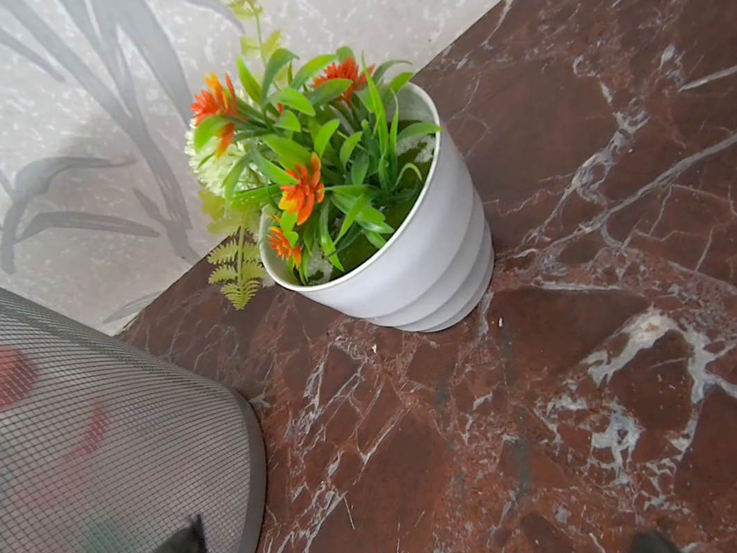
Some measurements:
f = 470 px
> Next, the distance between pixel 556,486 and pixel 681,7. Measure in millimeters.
approximately 314 mm
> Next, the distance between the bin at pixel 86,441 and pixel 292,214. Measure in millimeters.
approximately 172 mm
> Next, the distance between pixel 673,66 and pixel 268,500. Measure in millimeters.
approximately 406 mm
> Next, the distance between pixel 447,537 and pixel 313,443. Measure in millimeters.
approximately 128 mm
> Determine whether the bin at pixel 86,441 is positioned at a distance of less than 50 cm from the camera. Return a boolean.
true
